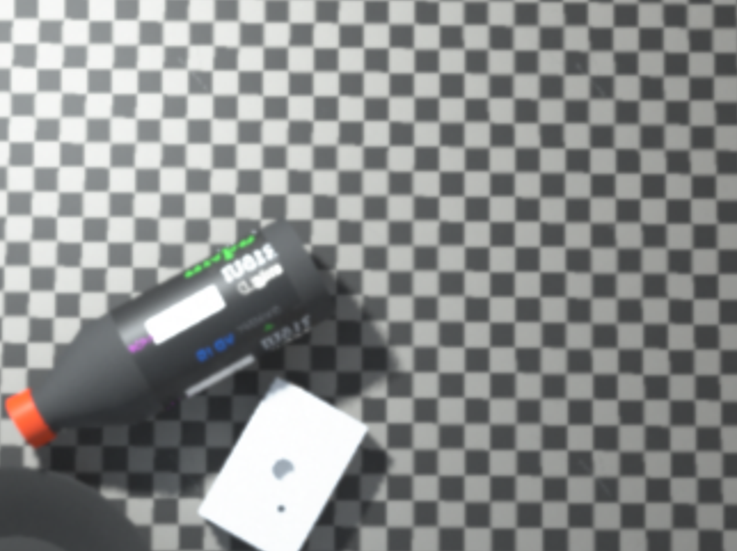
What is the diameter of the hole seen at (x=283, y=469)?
roughly 13 mm
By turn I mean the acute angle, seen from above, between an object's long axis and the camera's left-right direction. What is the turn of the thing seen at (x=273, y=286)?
roughly 30 degrees
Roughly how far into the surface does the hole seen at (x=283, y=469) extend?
roughly 9 mm
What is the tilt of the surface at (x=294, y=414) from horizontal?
roughly 0 degrees
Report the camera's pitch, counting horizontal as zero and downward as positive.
roughly 80 degrees
